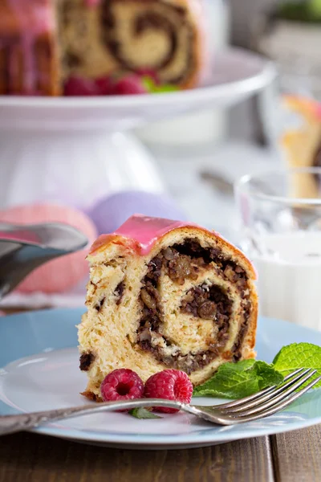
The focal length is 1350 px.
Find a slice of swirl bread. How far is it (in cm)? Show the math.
Pixel: (166, 302)
Opposite edges: (79, 324), (253, 283)
Apparent size = √((253 − 79)² + (324 − 283)²) = 179 px
Real size ≈ 8.3 cm
Depth = focal length × real size ÷ apparent size = 1350 × 8.3 ÷ 179 = 62.6 cm
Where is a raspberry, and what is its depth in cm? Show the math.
Pixel: (169, 388)
Opposite edges: (145, 388), (192, 388)
Apparent size = 192 − 145 = 47 px
Real size ≈ 2.0 cm
Depth = focal length × real size ÷ apparent size = 1350 × 2.0 ÷ 47 = 57.4 cm
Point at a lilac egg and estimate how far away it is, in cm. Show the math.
Pixel: (131, 206)
Opposite edges: (88, 214), (176, 204)
Apparent size = √((176 − 88)² + (214 − 204)²) = 89 px
Real size ≈ 5.8 cm
Depth = focal length × real size ÷ apparent size = 1350 × 5.8 ÷ 89 = 88.0 cm
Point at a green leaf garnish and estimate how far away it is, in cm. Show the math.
Pixel: (239, 380)
Opposite edges: (193, 391), (281, 373)
Apparent size = √((281 − 193)² + (391 − 373)²) = 90 px
Real size ≈ 4.0 cm
Depth = focal length × real size ÷ apparent size = 1350 × 4.0 ÷ 90 = 60.0 cm
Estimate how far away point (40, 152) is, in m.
0.993
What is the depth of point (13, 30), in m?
0.942
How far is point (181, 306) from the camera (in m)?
0.632
